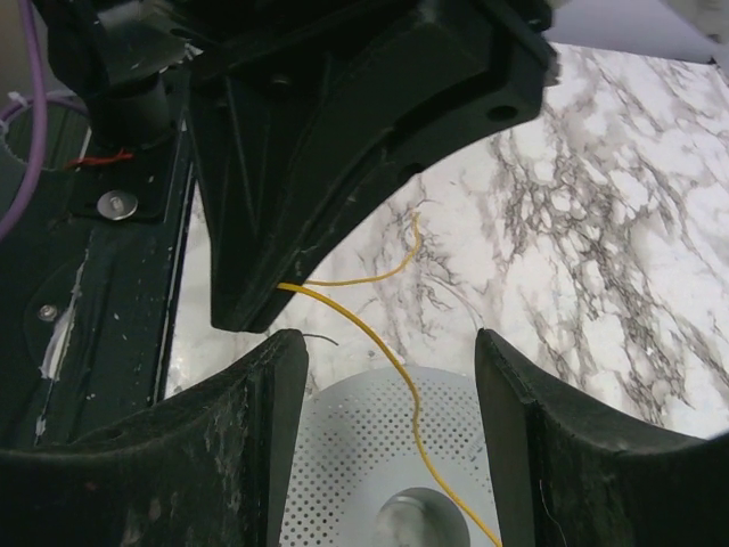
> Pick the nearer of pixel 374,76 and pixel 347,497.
pixel 374,76
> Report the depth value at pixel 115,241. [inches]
16.1 inches
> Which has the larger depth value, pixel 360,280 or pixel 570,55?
pixel 570,55
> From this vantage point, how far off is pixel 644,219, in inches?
20.0 inches
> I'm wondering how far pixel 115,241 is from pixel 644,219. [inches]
20.0 inches
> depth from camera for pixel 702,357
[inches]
16.7 inches
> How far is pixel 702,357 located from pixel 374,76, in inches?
18.0 inches
